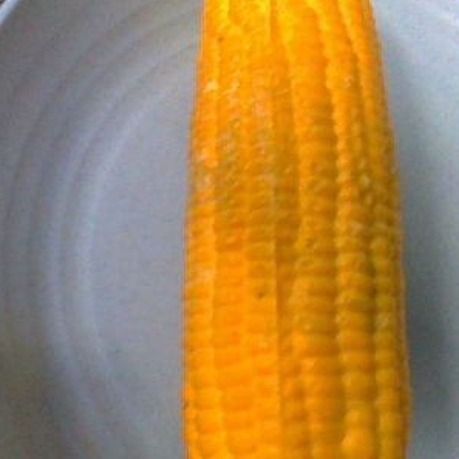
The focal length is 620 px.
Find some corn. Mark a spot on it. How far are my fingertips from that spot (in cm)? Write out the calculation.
Where the fingertips would meet: pixel (201, 456), depth ≈ 10.0 cm
Corn: pixel (295, 348), depth ≈ 12.7 cm
Ahead = object depth - fingertip depth = 12.7 - 10.0 = 2.7 cm
Right of the fingertips ≈ 2.2 cm
Down from the fingertips ≈ -1.6 cm
Distance = √(ahead² + right² + down²) = √(2.7² + 2.2² + (-1.6)²) = 3.8 cm
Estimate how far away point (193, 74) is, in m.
0.178
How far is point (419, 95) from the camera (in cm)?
19.5
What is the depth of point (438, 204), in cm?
19.0
